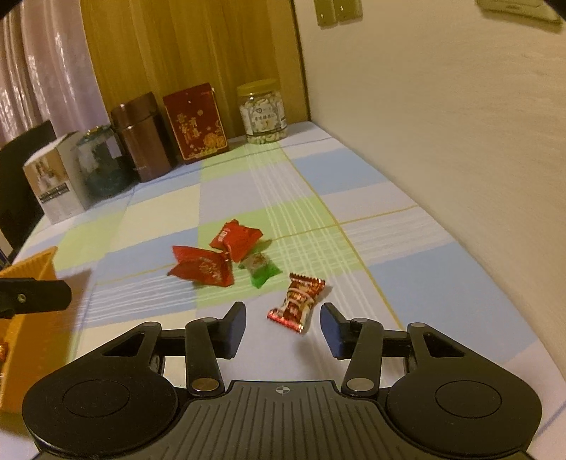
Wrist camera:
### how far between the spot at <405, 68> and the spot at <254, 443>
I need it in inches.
roughly 14.1 inches

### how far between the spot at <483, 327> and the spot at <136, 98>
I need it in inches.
roughly 26.7 inches

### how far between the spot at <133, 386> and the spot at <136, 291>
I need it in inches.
roughly 10.9 inches

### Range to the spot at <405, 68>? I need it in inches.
roughly 9.5 inches

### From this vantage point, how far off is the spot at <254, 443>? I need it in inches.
roughly 1.6 inches

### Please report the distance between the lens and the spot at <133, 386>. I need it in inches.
roughly 2.0 inches

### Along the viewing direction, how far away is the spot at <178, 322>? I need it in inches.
roughly 9.6 inches

